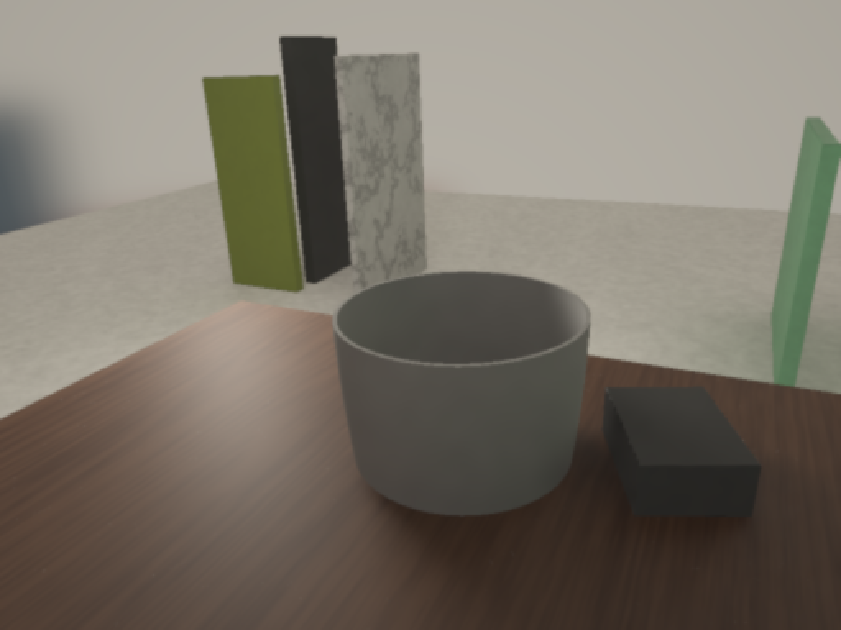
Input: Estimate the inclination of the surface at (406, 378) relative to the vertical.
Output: around 1 deg
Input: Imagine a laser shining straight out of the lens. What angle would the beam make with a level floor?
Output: around 22 deg
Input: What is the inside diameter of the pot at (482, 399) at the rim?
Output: around 21.0 cm
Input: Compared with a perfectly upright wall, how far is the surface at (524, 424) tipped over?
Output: around 3 deg
